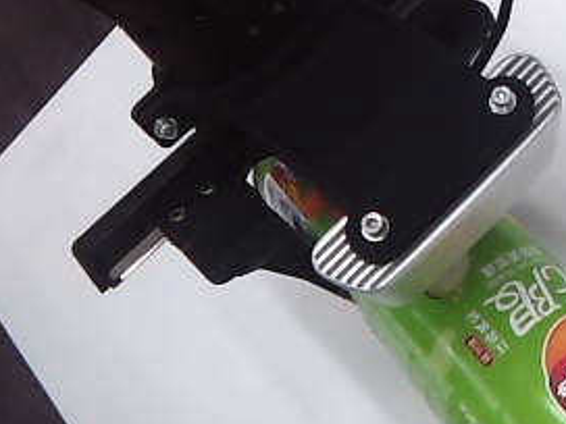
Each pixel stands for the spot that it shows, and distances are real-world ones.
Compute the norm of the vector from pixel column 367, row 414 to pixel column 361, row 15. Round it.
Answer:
roughly 17 centimeters
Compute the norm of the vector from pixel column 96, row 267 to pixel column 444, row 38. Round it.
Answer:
roughly 13 centimeters
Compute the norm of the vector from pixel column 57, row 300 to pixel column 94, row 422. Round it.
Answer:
roughly 8 centimeters
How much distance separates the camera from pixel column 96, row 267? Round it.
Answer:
roughly 30 centimeters
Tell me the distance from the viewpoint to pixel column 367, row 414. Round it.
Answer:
roughly 37 centimeters
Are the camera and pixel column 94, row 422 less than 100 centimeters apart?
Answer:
yes
